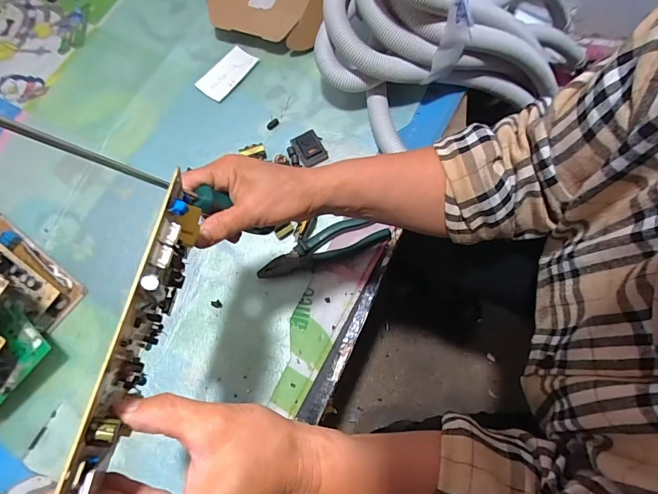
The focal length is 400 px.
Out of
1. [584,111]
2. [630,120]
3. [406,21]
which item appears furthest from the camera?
[406,21]

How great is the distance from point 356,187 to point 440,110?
1.269 ft

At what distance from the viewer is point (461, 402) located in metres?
0.772

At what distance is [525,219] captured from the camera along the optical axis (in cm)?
36.7

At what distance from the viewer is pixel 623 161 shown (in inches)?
10.04

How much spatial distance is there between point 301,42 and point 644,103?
0.573 meters

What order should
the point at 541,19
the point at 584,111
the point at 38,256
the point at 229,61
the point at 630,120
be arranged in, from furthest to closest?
the point at 541,19, the point at 229,61, the point at 38,256, the point at 584,111, the point at 630,120

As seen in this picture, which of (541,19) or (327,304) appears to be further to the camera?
(541,19)

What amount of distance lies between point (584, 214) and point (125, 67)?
2.437ft

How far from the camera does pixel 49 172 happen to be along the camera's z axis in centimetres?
62.7

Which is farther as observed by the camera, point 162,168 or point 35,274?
point 162,168

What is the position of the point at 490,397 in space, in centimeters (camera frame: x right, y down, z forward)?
(31.2, 29.2, 76.7)

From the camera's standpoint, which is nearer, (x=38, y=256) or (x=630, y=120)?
(x=630, y=120)

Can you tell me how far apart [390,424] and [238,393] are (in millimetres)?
362

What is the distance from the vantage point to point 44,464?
0.516 meters

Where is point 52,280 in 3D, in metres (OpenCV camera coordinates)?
(-0.397, 0.048, 0.569)

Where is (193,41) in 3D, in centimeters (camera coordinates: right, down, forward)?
(-24.1, -36.7, 70.8)

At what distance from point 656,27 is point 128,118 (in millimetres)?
679

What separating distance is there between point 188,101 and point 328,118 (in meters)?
0.239

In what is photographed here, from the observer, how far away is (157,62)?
695 mm

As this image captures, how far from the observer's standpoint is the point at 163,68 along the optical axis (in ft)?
2.256

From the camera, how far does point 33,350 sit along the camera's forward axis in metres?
0.503

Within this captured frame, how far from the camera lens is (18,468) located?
0.514 m
